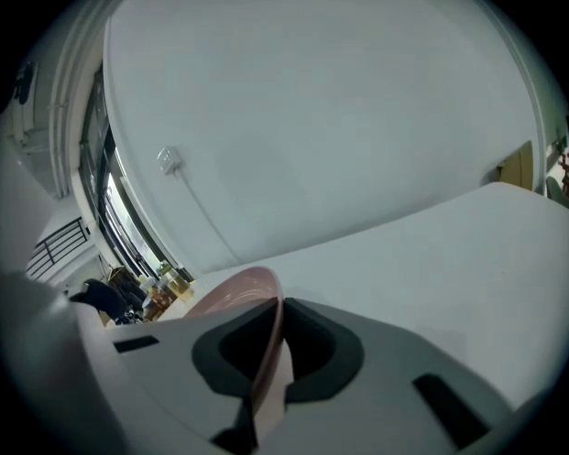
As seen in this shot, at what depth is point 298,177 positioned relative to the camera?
384 mm

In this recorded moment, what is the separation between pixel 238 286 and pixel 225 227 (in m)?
0.39

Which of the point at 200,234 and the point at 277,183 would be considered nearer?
the point at 277,183

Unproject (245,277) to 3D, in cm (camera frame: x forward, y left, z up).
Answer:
(16.4, 5.0, -6.3)

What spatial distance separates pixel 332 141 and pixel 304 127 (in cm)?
8.2

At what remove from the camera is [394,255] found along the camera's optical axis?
190 millimetres

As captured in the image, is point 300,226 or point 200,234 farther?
point 200,234

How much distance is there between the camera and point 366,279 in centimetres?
18.9

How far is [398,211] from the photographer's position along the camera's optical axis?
0.35 meters

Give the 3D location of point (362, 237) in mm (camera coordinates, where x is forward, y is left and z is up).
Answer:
(275, -168, -21)

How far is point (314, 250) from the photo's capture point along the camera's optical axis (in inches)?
13.04

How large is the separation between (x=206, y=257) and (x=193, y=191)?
312 millimetres

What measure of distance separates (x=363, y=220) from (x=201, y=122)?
0.62m

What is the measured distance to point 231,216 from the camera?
0.49m

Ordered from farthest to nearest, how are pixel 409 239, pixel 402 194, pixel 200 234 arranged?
pixel 200 234
pixel 402 194
pixel 409 239

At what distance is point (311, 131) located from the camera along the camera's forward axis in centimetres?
32.6

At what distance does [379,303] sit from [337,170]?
0.33m

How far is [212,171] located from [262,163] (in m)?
0.19

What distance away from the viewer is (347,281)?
0.679 feet

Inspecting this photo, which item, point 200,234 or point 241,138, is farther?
point 200,234

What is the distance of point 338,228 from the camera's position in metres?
0.42

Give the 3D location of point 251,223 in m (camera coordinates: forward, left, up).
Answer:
(0.481, 0.116, 0.013)

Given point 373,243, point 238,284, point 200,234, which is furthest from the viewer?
point 200,234
